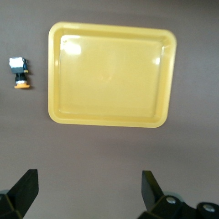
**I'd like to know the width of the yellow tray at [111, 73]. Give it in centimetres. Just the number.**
33.9

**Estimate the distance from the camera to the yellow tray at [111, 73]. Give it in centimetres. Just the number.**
49.8

